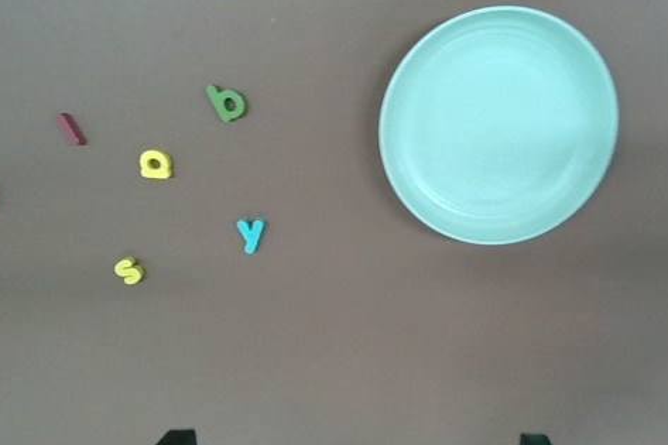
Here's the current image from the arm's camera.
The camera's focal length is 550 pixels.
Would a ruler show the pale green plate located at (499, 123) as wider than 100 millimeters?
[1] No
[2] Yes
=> 2
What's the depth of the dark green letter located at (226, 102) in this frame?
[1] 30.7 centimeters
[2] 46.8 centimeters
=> 2
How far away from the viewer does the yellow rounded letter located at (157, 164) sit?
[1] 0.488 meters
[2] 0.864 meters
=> 1
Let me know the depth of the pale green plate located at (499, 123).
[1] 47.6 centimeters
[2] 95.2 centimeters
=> 1
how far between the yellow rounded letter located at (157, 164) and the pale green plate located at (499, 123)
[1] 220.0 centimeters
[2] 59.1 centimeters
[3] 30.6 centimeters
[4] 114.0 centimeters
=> 3
